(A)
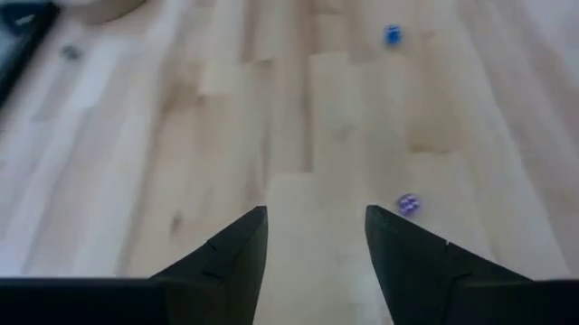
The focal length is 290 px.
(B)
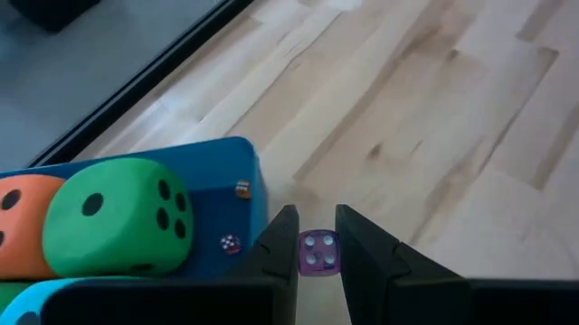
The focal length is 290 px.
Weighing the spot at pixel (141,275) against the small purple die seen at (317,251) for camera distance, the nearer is the small purple die seen at (317,251).
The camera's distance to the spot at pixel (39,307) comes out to one hundred seventy-seven millimetres.
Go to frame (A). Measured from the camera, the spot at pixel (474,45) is three hundred fifteen millimetres away.
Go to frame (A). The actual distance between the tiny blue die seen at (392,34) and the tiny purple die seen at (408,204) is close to two hundred two millimetres.
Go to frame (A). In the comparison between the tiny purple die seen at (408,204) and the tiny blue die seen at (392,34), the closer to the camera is the tiny purple die.
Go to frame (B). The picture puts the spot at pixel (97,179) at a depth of two hundred seventeen millimetres.
